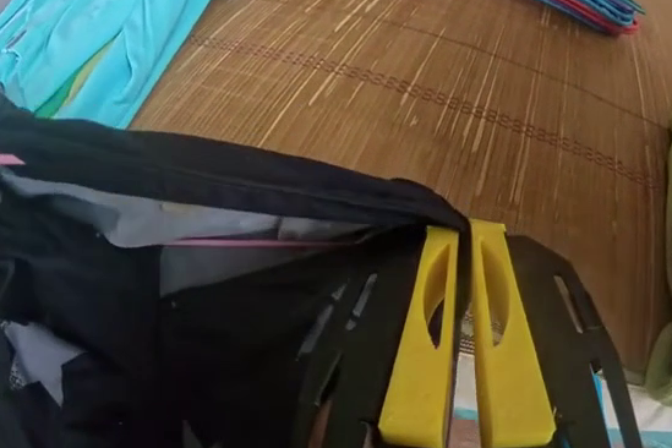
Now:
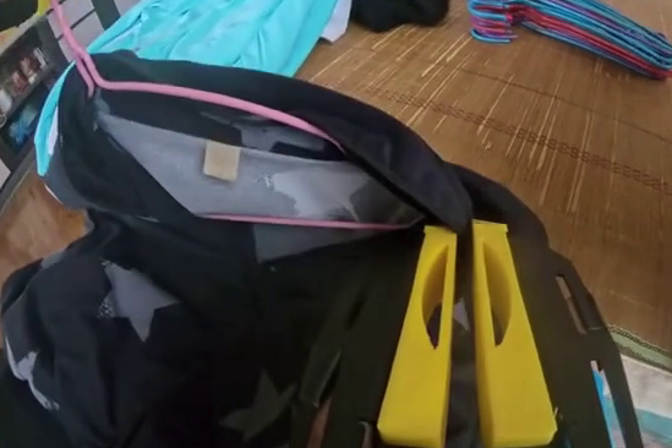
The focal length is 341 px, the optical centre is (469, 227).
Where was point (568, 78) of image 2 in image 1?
[510, 32]
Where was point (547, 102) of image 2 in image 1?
[485, 61]
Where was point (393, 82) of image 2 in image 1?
[300, 40]
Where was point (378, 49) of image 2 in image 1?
out of view
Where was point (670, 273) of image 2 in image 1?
[624, 272]
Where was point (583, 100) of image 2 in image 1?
[527, 59]
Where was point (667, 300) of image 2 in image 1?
[621, 304]
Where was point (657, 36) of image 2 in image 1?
out of view
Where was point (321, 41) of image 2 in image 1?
out of view
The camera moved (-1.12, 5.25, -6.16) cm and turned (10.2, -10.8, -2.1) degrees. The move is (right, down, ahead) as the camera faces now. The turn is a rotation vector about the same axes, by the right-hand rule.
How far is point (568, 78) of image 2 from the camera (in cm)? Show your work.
Same point in image 1: (510, 32)
Lens distortion: too large to triangulate
Depth ~ 52.0 cm
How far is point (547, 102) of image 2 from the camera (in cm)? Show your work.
Same point in image 1: (485, 61)
Lens distortion: too large to triangulate
Depth ~ 47.5 cm
